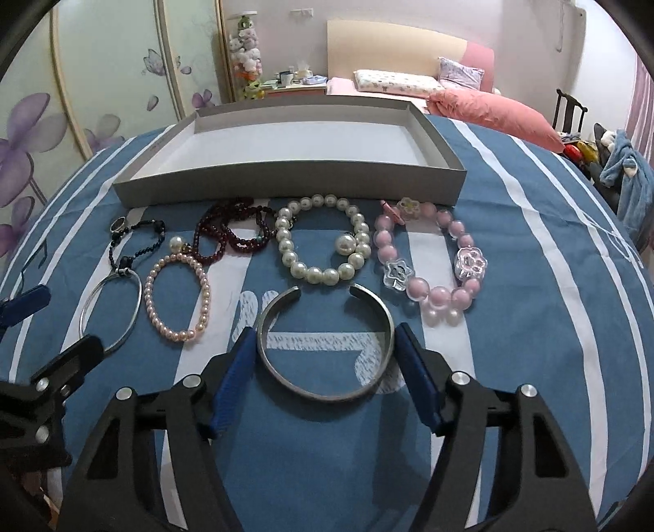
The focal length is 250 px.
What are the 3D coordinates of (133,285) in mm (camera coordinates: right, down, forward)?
(-140, 15, 143)

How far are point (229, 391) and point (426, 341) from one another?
98 millimetres

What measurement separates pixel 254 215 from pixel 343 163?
76mm

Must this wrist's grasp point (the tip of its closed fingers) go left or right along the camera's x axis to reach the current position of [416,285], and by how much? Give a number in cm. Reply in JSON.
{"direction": "right", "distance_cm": 4.8}

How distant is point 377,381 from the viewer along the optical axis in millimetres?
105

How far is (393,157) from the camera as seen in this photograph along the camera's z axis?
233 mm

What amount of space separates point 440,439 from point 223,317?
0.130 meters

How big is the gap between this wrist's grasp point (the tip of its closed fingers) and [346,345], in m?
0.012

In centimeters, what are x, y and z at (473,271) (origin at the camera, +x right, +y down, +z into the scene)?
(8.9, 0.4, 13.6)

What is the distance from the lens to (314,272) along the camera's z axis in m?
0.141

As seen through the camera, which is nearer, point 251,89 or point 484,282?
point 484,282

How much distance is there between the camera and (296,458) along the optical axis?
87 mm

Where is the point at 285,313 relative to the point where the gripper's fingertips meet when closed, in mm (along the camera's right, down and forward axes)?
(-23, -11, 3)

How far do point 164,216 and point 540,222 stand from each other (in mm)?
355

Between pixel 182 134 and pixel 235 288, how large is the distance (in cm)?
28.8

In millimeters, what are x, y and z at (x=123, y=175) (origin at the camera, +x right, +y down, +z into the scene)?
(-215, -95, 189)

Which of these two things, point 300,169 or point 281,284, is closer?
point 281,284

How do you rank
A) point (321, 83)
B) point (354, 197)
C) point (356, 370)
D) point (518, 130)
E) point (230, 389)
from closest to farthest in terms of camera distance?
1. point (230, 389)
2. point (356, 370)
3. point (354, 197)
4. point (518, 130)
5. point (321, 83)

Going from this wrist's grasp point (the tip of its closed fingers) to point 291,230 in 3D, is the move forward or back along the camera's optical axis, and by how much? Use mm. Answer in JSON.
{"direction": "forward", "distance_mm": 42}

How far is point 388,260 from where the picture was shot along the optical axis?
14.6 cm

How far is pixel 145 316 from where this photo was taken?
130 mm

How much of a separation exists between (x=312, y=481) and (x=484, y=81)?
2.581 m

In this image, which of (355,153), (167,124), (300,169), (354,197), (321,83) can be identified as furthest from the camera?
(321,83)

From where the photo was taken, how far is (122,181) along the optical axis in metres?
0.188

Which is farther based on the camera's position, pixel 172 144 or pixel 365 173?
pixel 172 144

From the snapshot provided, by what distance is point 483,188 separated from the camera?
0.208 metres

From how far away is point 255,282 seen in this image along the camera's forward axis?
0.476ft
